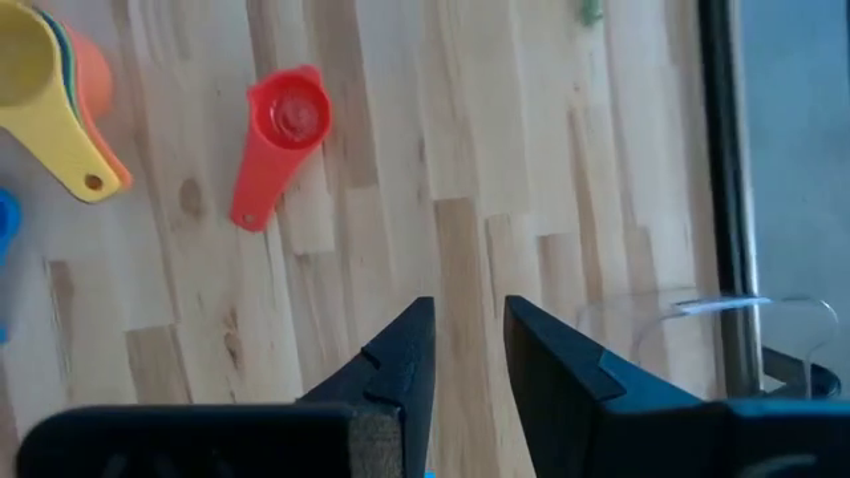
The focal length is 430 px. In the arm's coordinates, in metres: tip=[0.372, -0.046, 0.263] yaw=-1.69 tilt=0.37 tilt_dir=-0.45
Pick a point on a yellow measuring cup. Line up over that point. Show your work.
Yellow measuring cup: at (40, 120)
Going straight down, the gripper lands at: (406, 258)
Error right in the image ≈ -0.242 m
Error up in the image ≈ 0.094 m
Image right, in the arm's axes = (cos(yaw), sin(yaw)) = (cos(-1.69), sin(-1.69)) = (-0.119, -0.993)
Image up, in the arm's axes = (-sin(yaw), cos(yaw)) = (0.993, -0.119)
Move = error right × image right + error up × image up = -0.242 × (-0.119, -0.993) + 0.094 × (0.993, -0.119) = (0.122, 0.229) m
Target = tip + move = (0.372, -0.046) + (0.122, 0.229) = (0.494, 0.183) m
Distance to move = √(0.122² + 0.229²) = 0.259 m
Lined up before moving (within 0.02 m)? 0.259 ≥ 0.02, so no
